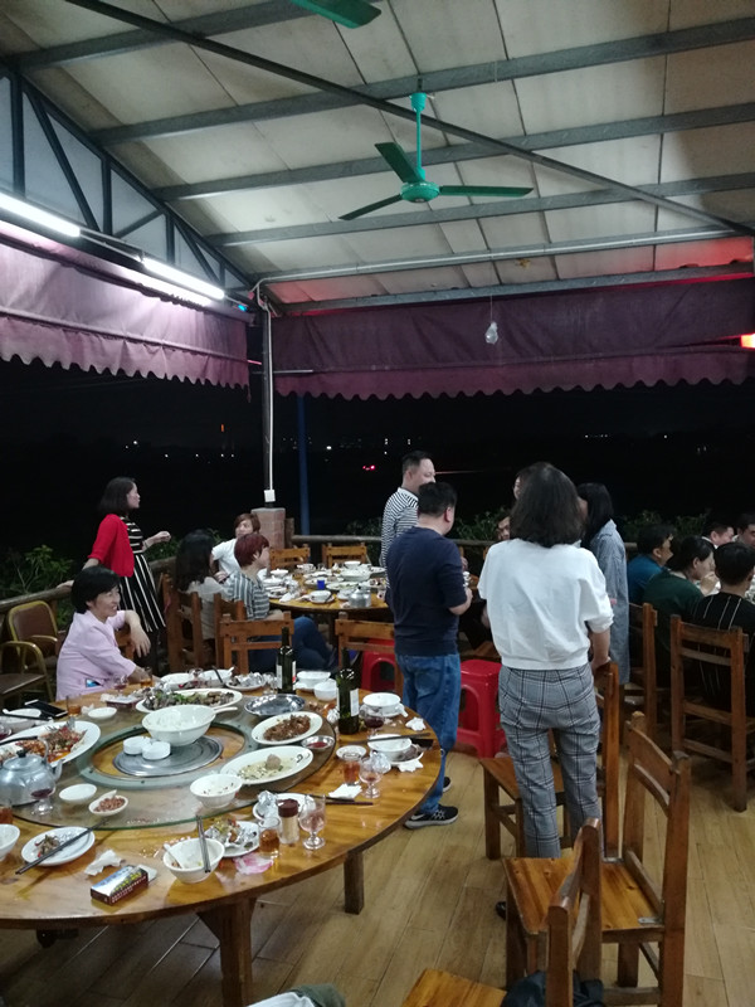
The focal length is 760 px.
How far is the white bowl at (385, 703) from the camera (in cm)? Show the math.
Edge pixels: (362, 702), (403, 708)
Real span ≈ 16.4 cm
Span in the image = sqrt((403 - 362)^2 + (708 - 702)^2) = 41 px
Depth = focal length * real span / span in the image = 760 * 16.4 / 41 = 304.0 cm
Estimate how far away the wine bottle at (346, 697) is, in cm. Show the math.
Edge pixels: (345, 650), (349, 735)
Real span ≈ 30.6 cm
Span in the image = sqrt((349 - 345)^2 + (735 - 650)^2) = 85 px
Depth = focal length * real span / span in the image = 760 * 30.6 / 85 = 273.6 cm
